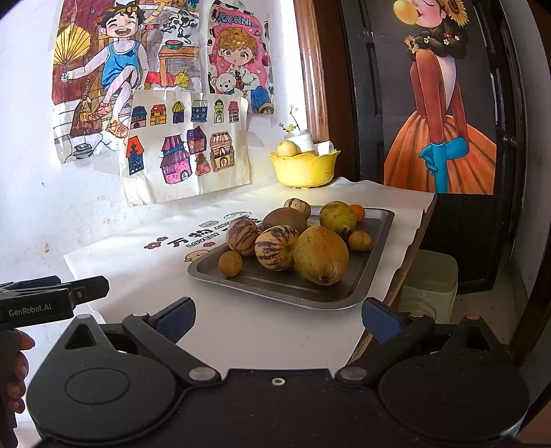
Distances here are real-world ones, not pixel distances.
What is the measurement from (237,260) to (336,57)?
2.793ft

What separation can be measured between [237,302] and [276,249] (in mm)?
67

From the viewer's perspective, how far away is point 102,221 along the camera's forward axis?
43.1 centimetres

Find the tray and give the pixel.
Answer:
(375,234)

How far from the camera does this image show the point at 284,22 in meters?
0.669

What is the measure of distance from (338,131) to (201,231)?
24.12 inches

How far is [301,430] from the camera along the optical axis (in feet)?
0.129

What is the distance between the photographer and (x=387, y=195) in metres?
0.585

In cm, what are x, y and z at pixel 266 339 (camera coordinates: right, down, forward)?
(-0.9, 7.9, 18.9)

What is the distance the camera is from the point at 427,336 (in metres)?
0.072

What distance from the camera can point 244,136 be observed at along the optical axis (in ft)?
2.226

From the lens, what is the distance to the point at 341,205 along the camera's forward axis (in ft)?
1.118

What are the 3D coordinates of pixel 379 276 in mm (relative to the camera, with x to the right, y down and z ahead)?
(106, 41, 255)

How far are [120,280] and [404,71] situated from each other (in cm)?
110.7

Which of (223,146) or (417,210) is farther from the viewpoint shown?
(223,146)

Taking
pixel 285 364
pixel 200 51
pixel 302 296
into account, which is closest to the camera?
pixel 285 364

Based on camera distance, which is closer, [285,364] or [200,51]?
[285,364]

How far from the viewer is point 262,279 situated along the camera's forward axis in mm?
274
